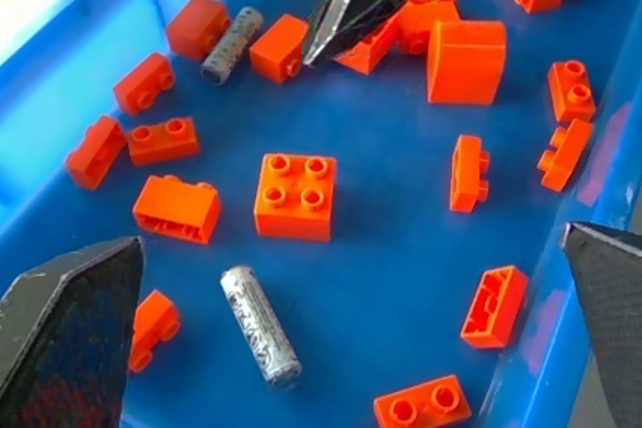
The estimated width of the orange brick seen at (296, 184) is 2.9cm.
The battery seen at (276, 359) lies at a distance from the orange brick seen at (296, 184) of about 7.0cm.
